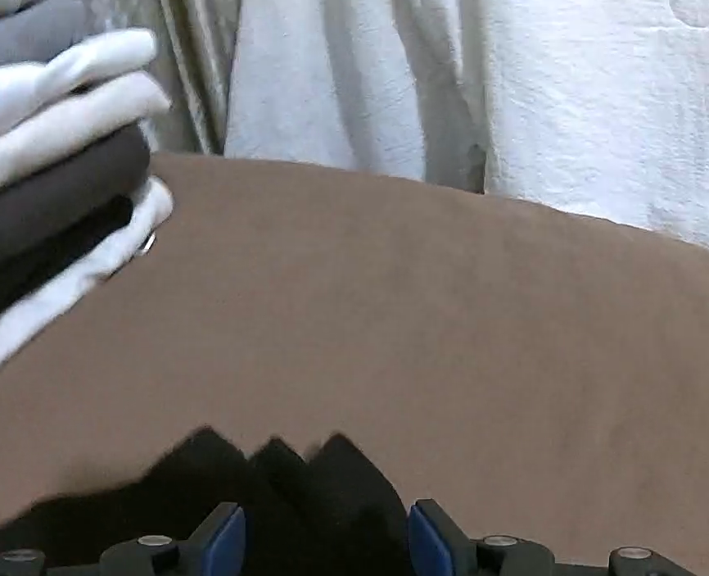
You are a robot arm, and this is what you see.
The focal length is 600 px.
Comparing pixel column 62, row 77 and pixel column 119, row 204, the more distant object is pixel column 119, row 204.
Measured from the camera, pixel column 162, row 239 is 47.0 cm away.
Pixel column 422, row 540 appears at a camera distance of 11.2 cm.
Of pixel column 19, row 43 and pixel column 319, row 253, the one nearer the lens is pixel column 19, row 43.
The segment joining pixel column 417, row 245 and pixel column 119, row 204 has a length of 21.4 cm.
The straight-line distance between pixel column 422, row 540 and pixel column 62, row 77 is 34.1 cm.
The distance of pixel column 319, row 253 from pixel column 19, row 43 is about 24.4 cm.
From the viewpoint of this photo, pixel column 417, row 245 is 41.5 cm away.
